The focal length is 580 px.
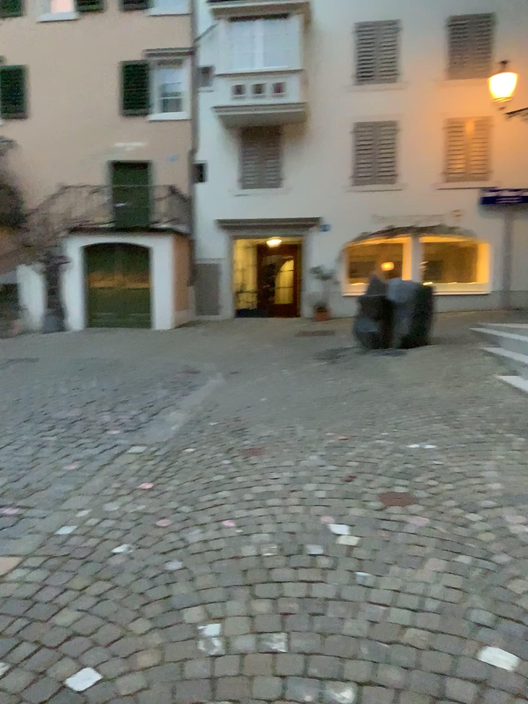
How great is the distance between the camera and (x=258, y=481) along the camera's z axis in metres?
3.52

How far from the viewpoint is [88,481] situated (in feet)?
11.8

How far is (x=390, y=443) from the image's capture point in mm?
4172

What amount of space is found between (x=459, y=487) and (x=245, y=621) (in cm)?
168

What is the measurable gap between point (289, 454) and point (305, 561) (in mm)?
1515

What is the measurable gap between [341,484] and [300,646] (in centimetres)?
149

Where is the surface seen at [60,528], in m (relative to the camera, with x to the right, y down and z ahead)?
(-1.02, 0.92, 2.93)

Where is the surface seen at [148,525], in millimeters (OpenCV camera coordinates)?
(-574, 908, 2930)

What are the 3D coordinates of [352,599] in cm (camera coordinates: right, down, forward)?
(34, 98, 223)

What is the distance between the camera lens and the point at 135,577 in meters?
2.43

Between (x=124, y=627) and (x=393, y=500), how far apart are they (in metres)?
1.60

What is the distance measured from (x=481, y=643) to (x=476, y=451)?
6.80ft

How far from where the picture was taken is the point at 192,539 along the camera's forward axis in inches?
109

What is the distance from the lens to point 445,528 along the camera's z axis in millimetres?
2799

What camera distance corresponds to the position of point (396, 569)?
2.44 meters

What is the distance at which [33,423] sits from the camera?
492 cm

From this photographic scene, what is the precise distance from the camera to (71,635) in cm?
206
